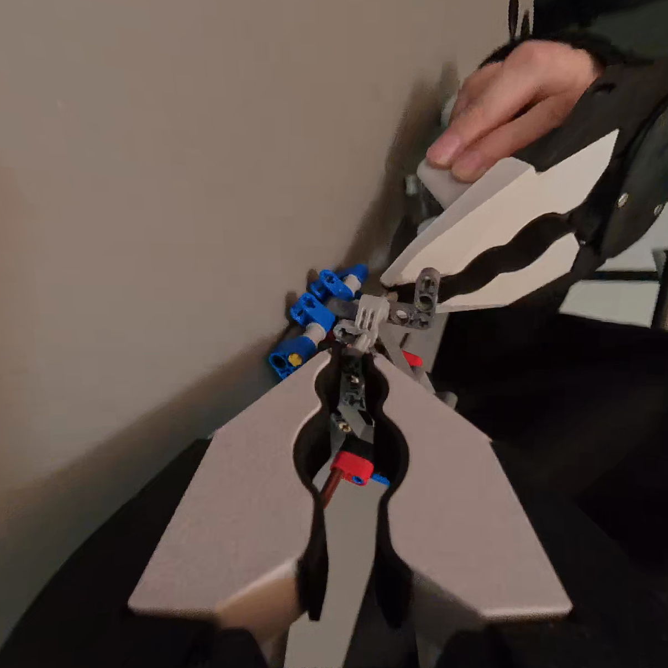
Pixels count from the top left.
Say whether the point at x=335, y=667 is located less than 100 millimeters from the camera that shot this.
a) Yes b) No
b) No
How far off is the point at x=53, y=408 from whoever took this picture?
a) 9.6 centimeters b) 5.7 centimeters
a) 9.6 centimeters
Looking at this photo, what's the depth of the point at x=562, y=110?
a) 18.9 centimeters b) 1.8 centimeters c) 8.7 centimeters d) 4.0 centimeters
a) 18.9 centimeters
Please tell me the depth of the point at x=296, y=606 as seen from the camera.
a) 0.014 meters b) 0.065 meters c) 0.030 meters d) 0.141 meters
b) 0.065 meters
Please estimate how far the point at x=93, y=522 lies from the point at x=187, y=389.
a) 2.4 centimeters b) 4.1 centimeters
b) 4.1 centimeters
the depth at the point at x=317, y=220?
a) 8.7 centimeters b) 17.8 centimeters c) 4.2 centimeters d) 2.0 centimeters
b) 17.8 centimeters
